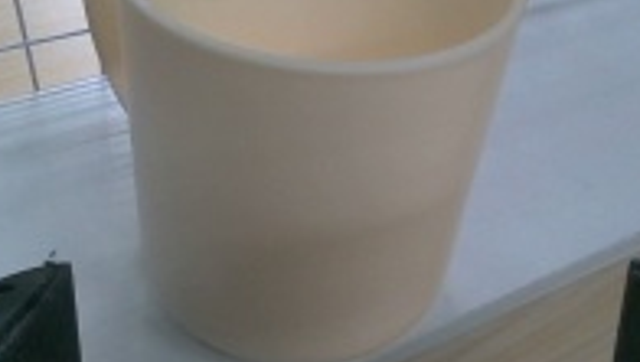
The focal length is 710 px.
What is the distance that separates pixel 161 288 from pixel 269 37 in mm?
72

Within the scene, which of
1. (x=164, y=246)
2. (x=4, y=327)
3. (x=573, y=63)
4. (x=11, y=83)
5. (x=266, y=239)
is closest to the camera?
(x=4, y=327)

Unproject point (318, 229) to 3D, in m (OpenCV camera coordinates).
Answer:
(-0.001, 0.010, 0.145)

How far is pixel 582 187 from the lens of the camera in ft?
0.805

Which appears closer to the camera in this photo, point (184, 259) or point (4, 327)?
point (4, 327)

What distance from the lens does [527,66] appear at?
11.80 inches

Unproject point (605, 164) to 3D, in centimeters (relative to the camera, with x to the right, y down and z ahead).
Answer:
(9.9, -0.5, 25.6)

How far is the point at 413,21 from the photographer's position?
0.182 meters

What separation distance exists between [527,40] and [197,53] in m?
0.225

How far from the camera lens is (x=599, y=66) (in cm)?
30.5

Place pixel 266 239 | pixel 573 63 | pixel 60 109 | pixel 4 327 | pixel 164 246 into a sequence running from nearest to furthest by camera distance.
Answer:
pixel 4 327 → pixel 266 239 → pixel 164 246 → pixel 60 109 → pixel 573 63

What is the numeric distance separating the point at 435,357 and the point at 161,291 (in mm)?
82

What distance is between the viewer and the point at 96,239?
0.207 m

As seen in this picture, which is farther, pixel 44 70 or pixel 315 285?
pixel 44 70

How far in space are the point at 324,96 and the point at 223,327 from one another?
75 millimetres

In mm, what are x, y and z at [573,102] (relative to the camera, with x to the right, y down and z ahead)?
(96, -29, 283)

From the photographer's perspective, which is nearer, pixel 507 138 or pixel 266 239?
pixel 266 239

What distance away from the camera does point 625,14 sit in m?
0.341

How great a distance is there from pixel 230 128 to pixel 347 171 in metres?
0.023

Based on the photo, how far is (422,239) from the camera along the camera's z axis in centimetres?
16.2

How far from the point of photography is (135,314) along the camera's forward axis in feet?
0.618

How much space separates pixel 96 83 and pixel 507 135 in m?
0.152

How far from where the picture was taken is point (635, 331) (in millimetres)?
94
